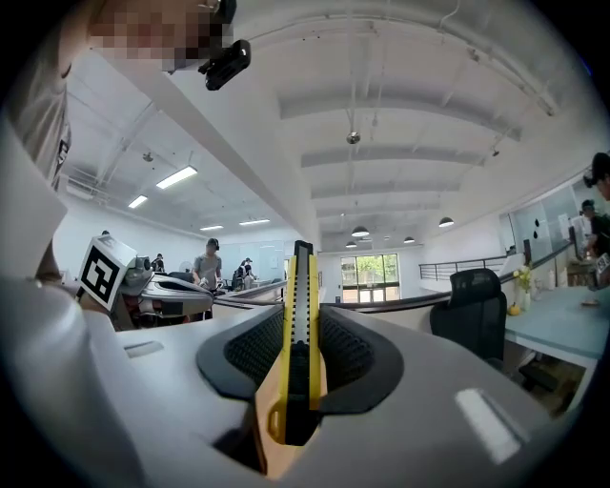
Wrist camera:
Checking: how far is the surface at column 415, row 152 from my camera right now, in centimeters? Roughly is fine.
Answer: 272
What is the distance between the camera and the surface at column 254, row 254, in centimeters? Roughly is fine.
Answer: 618
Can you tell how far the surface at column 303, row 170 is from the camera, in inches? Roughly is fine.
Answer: 142
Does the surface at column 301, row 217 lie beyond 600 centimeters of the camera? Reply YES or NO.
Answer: NO
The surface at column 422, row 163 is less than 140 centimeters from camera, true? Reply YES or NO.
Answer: NO
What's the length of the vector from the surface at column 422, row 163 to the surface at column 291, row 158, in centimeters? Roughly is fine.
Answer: 350
